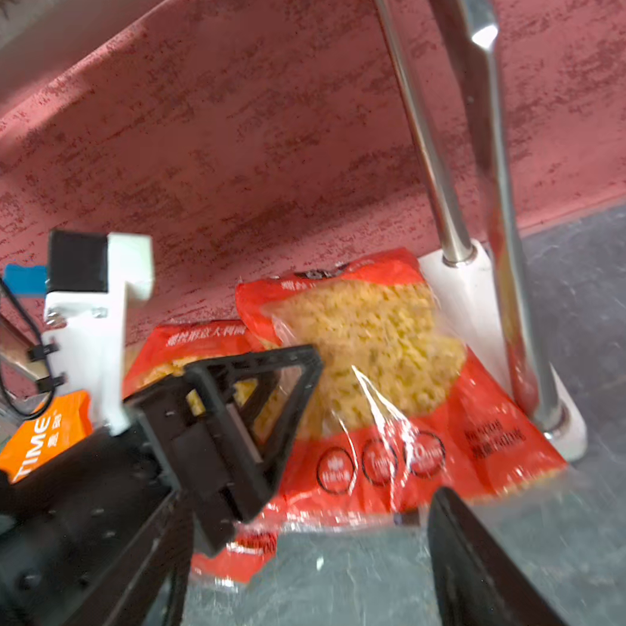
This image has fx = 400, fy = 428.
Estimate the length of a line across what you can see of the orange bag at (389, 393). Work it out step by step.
Actual span ≈ 16.0 cm
Edges: (360, 260), (415, 509)
Apparent span = √((415 − 360)² + (509 − 260)²) = 255 px
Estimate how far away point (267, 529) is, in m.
0.233
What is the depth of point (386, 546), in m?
0.291
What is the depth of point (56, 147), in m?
0.455
